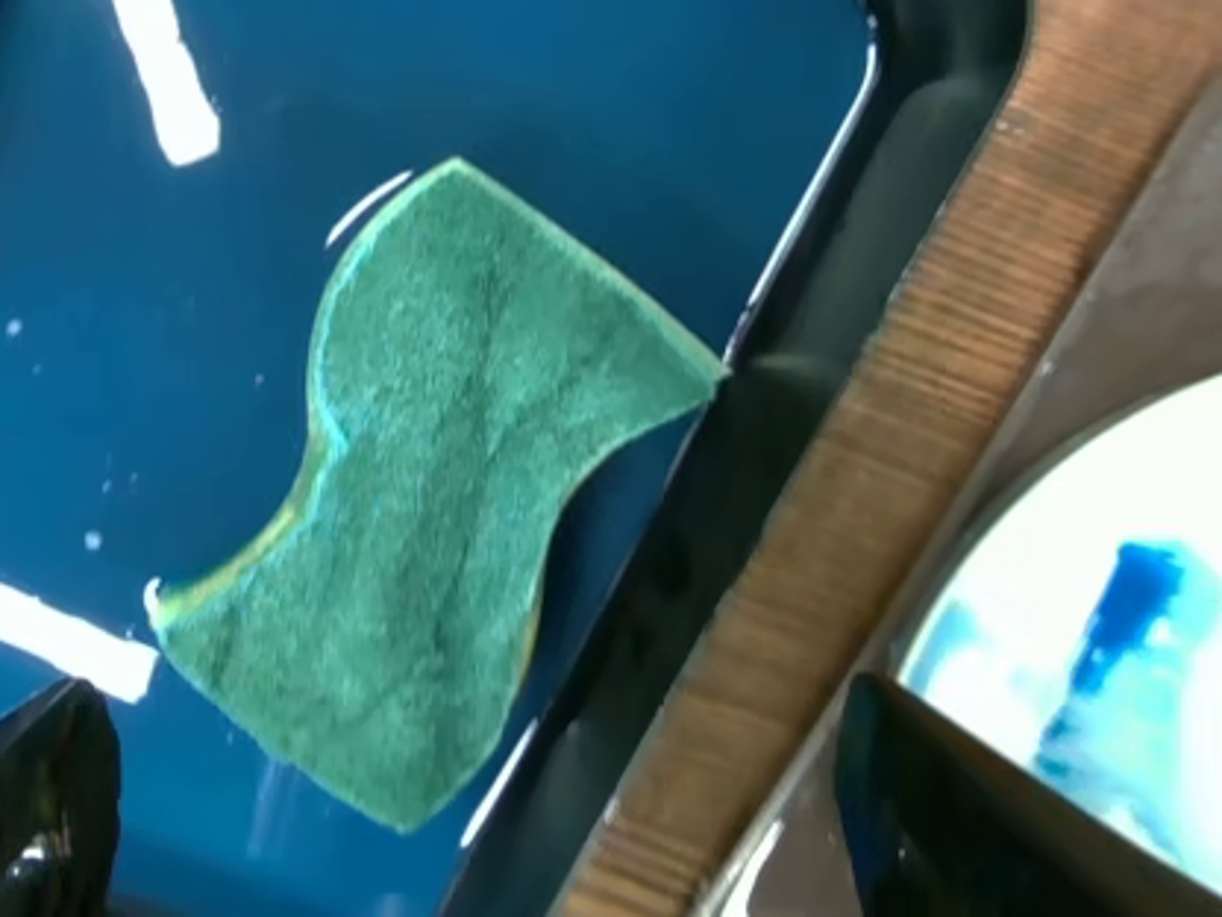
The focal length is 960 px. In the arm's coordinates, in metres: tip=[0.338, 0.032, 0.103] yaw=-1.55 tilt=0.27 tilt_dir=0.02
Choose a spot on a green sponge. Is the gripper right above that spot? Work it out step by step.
Green sponge: pixel (433, 489)
Going straight down, the gripper lands at: (474, 493)
Gap right in the picture ≈ -0.008 m
Gap up in the picture ≈ 0.001 m
Picture right, in the arm's axes = (cos(yaw), sin(yaw)) = (cos(-1.55), sin(-1.55)) = (0.021, -1.000)
Picture up, in the arm's axes = (-sin(yaw), cos(yaw)) = (1.000, 0.021)
Move = gap right * picture right + gap up * picture up = -0.008 * (0.021, -1.000) + 0.001 * (1.000, 0.021) = (0.001, 0.008) m
Goal = tip + move = (0.338, 0.032) + (0.001, 0.008) = (0.339, 0.040) m
Length of the move = sqrt(0.001^2 + 0.008^2) = 0.008 m
Lined up (within 0.02 m)? 0.008 < 0.02, so yes
